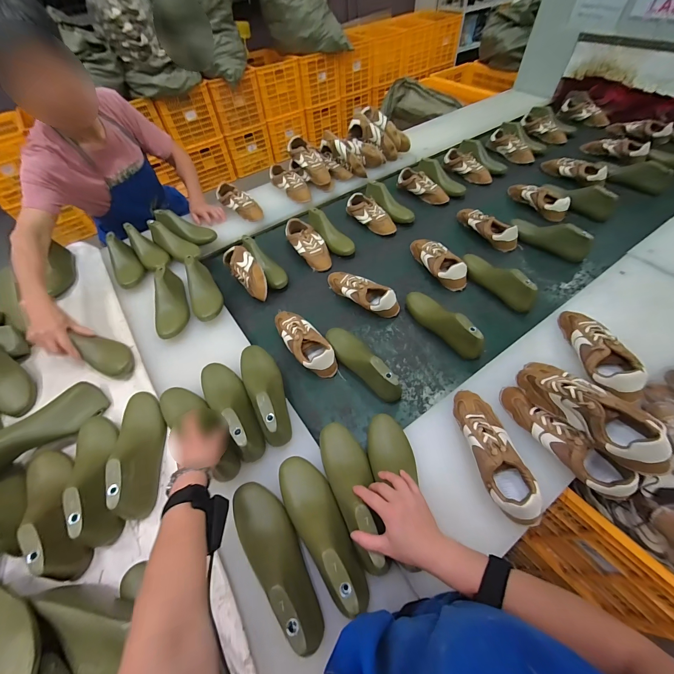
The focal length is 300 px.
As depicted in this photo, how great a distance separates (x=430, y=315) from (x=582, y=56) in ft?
5.667

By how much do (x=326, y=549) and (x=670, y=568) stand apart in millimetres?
630

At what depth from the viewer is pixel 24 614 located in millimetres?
394

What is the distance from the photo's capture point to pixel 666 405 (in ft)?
1.826

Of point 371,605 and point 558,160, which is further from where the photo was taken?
point 558,160

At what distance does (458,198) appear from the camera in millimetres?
1155

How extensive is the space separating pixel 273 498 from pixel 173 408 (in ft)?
0.933

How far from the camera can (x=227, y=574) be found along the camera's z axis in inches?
18.92

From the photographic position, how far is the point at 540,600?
327 millimetres

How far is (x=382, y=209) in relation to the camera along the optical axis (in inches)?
42.16

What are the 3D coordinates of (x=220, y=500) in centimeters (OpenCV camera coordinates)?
(-17.4, 24.4, 44.8)

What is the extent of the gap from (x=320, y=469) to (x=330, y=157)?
116.0 centimetres

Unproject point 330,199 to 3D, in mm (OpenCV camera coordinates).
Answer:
(-25, -545, 1192)

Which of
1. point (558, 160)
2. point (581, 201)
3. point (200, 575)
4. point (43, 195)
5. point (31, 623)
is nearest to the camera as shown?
point (200, 575)

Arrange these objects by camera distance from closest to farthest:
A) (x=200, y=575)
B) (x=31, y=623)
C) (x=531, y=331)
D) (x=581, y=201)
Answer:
(x=200, y=575), (x=31, y=623), (x=531, y=331), (x=581, y=201)

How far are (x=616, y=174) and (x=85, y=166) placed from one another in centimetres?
181.3

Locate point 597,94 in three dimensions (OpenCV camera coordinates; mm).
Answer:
(1398, -1299, 1608)

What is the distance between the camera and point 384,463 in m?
0.537

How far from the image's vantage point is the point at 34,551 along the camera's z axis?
45.4 cm

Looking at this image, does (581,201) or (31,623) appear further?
(581,201)

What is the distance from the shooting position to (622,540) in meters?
0.560

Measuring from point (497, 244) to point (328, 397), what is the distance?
2.416 feet
